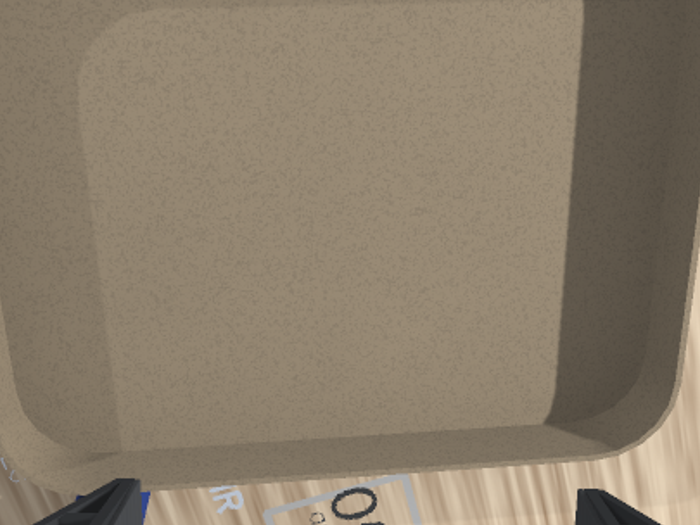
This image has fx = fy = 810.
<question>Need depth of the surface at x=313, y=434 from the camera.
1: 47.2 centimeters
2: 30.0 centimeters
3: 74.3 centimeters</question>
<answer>2</answer>
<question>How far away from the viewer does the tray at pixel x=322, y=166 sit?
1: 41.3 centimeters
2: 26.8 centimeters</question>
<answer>2</answer>
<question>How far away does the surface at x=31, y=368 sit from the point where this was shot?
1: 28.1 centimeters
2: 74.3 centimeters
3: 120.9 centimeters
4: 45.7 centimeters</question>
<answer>1</answer>
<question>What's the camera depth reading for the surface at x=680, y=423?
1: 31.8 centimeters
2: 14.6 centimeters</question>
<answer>1</answer>
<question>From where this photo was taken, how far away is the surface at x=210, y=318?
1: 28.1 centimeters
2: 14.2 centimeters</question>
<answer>1</answer>
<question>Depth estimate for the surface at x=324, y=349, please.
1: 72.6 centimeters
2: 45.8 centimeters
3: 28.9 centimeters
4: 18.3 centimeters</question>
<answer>3</answer>
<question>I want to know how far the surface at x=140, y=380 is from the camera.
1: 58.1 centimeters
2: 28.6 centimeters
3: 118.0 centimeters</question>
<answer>2</answer>
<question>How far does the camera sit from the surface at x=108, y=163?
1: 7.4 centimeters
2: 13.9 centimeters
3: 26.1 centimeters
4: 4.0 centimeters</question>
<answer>3</answer>
